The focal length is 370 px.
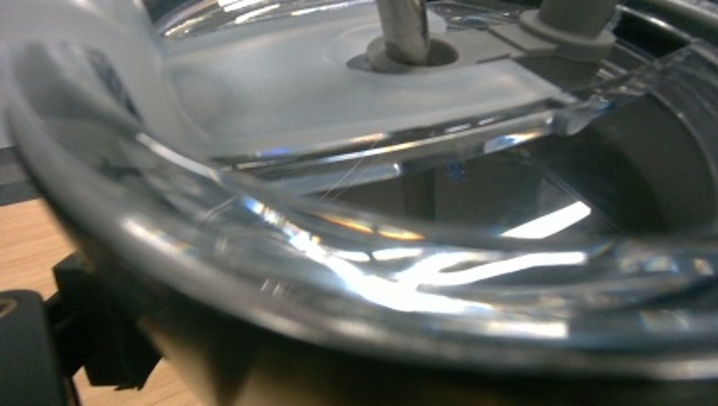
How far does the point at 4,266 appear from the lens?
1.033ft

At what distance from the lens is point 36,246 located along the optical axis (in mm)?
333

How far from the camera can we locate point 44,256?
1.066ft

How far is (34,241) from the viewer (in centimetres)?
33.7
